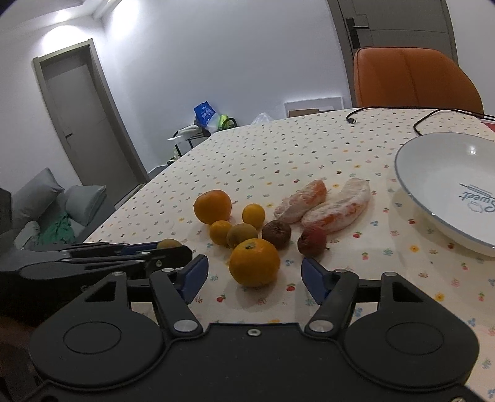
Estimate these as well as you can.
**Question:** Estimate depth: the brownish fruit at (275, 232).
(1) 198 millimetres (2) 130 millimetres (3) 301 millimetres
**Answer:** 1

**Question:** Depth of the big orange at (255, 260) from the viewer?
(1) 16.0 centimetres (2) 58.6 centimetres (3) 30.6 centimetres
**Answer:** 1

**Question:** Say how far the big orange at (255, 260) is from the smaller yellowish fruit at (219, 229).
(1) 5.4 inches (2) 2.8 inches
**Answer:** 2

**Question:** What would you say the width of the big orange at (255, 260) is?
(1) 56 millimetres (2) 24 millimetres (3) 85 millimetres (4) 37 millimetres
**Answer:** 4

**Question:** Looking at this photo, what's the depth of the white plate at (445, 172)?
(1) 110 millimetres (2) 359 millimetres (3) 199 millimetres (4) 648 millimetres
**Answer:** 3

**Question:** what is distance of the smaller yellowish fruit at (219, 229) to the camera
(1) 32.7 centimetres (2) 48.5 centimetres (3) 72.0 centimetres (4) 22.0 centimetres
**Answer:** 4

